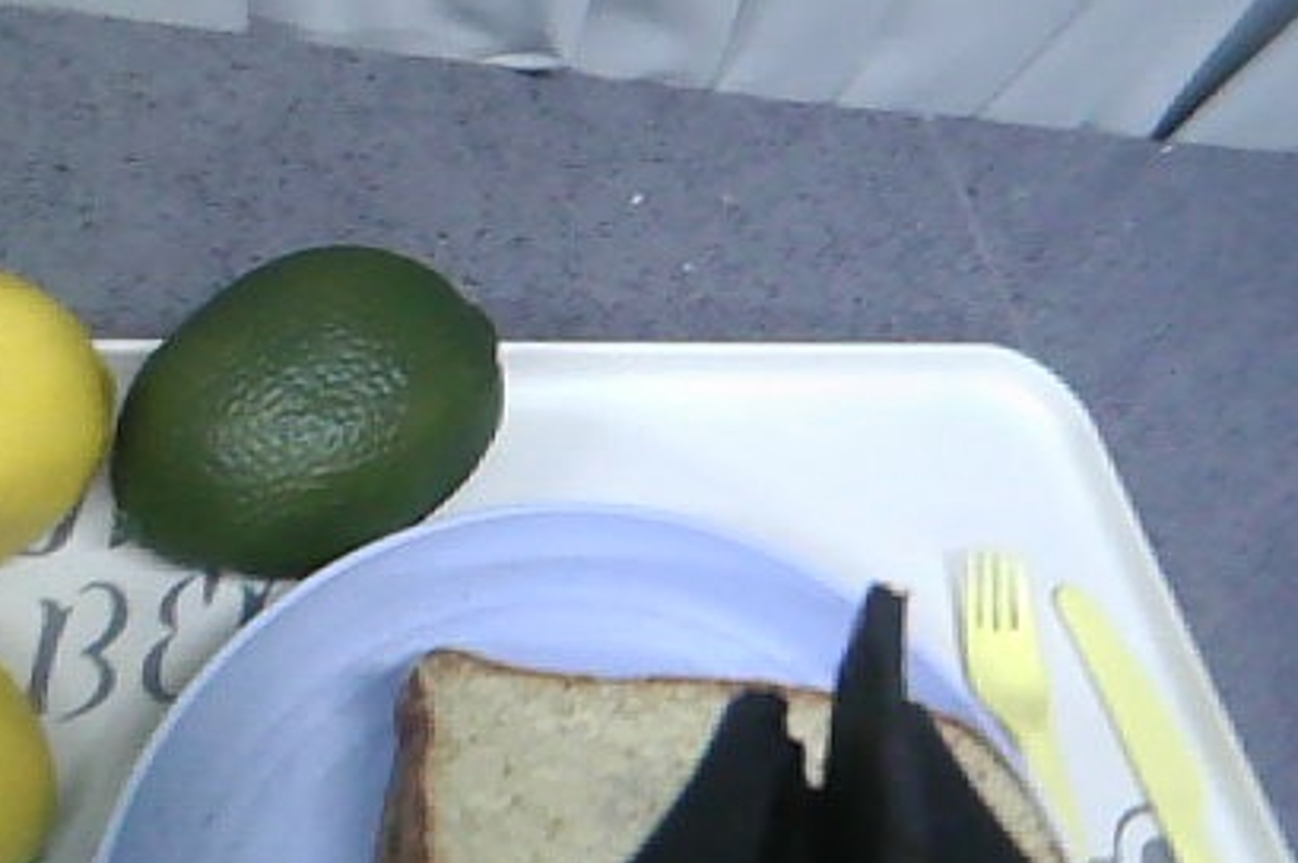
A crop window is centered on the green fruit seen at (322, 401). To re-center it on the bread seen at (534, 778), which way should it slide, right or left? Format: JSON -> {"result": "right"}
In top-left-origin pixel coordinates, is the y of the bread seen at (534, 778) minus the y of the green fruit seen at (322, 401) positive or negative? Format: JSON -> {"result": "positive"}
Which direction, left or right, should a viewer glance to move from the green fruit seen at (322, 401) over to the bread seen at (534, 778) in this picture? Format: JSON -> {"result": "right"}
